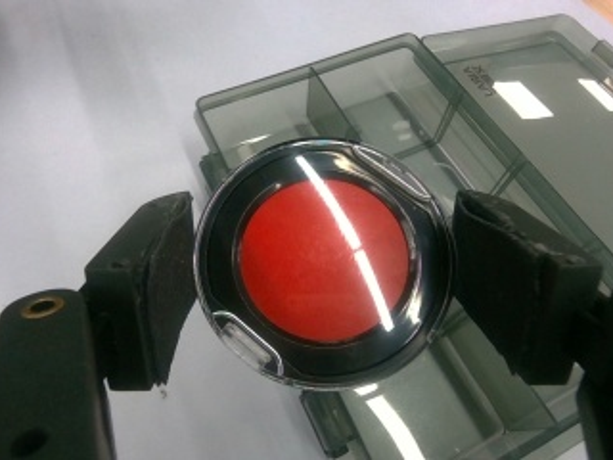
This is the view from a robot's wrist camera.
The round red-faced case measures 5.4 centimetres across.
